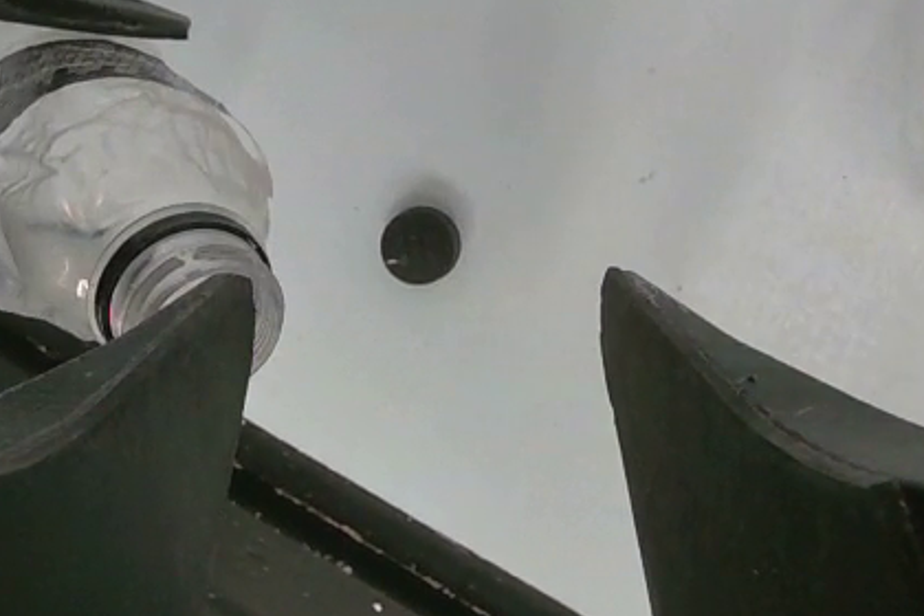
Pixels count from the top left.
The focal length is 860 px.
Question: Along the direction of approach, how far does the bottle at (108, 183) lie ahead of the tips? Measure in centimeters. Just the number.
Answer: 2.3

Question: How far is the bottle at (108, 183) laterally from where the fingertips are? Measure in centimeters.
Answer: left 6.0

